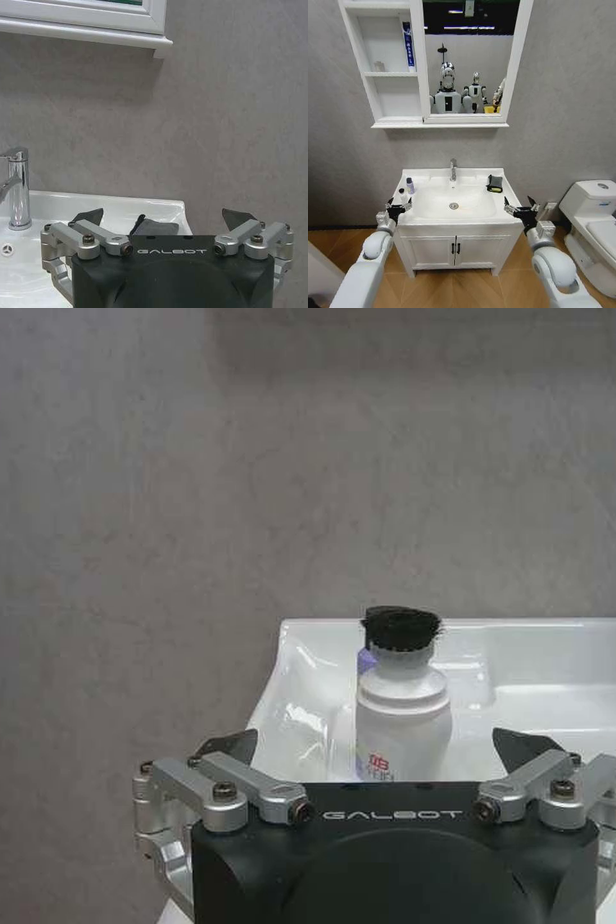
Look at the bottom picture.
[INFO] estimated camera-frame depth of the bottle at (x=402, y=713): 0.200 metres.
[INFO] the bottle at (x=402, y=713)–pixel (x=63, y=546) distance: 0.478 metres.
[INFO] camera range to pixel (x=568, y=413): 0.484 metres.
